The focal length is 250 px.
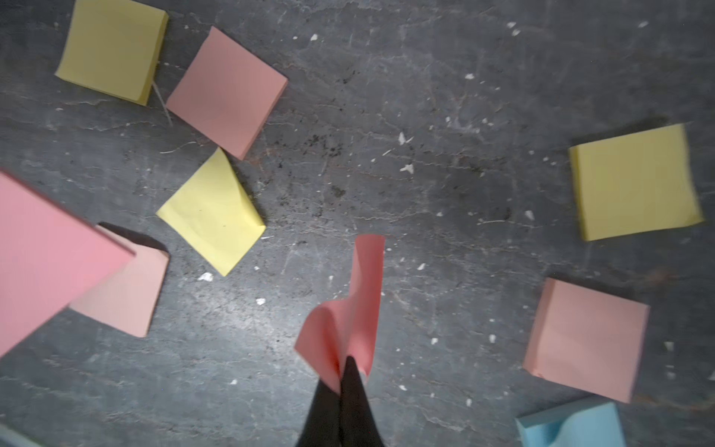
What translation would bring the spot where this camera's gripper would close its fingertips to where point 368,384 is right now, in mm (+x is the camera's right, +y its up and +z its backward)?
(21, -83, -129)

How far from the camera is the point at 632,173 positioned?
0.684 ft

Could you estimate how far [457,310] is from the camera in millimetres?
223

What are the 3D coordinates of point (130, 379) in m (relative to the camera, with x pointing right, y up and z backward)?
(-0.191, -0.130, -0.225)

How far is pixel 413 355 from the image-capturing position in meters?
0.223

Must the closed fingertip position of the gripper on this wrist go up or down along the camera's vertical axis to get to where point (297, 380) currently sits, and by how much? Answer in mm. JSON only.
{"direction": "down", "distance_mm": 80}

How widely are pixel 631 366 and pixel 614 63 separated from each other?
0.242 meters

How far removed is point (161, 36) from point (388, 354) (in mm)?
326

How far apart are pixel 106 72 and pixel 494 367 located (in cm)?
41.3

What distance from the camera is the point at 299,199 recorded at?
0.220 meters

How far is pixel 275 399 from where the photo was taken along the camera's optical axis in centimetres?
22.5

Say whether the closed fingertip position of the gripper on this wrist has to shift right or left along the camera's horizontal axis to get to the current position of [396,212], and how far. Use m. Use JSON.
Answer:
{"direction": "right", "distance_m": 0.045}

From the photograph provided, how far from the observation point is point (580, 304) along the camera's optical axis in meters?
0.214

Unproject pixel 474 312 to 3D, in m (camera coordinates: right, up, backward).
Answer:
(0.116, -0.073, -0.223)

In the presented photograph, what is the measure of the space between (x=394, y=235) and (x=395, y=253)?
0.58 inches

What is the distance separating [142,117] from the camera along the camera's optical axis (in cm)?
21.9

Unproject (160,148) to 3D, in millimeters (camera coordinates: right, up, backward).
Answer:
(-161, 62, -219)

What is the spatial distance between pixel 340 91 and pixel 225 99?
0.323 feet

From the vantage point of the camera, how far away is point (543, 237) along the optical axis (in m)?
0.221

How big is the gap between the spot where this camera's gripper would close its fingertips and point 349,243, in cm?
13.0

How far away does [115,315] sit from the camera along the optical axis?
0.220 m

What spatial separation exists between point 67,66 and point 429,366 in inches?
15.53
